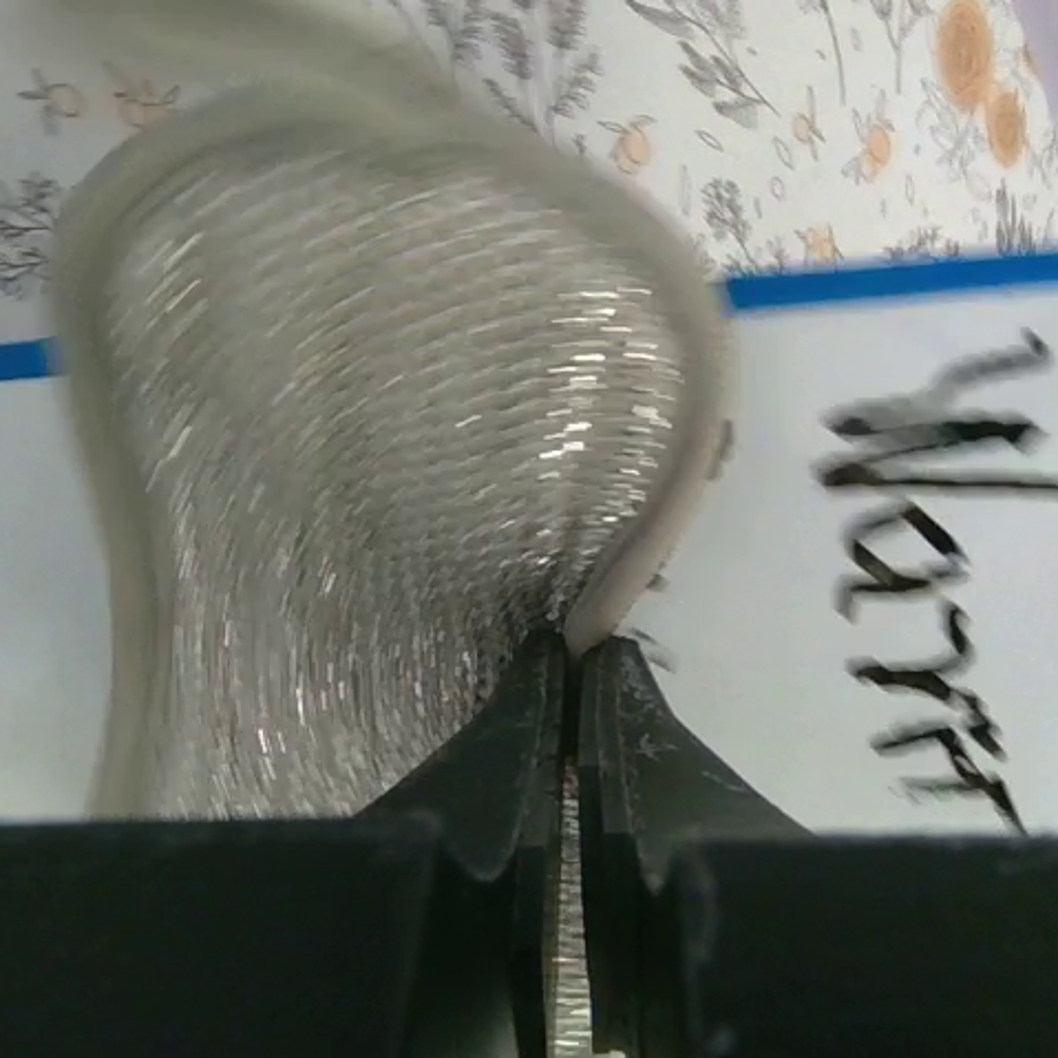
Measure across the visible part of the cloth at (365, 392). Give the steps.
Physical size ≈ 9.0 cm
Endpoints: (76, 416), (723, 363)
Apparent size = √((723 - 76)² + (416 - 363)²) = 649 px
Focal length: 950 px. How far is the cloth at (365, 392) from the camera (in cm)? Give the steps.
Depth = focal length × physical size / apparent size = 950 × 9.0 / 649 = 13.2 cm
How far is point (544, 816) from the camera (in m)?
0.08
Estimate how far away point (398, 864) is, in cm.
3.4
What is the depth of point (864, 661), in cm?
14.8
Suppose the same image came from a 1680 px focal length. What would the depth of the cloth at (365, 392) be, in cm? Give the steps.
Depth = focal length × physical size / apparent size = 1680 × 9.0 / 649 = 23.3 cm
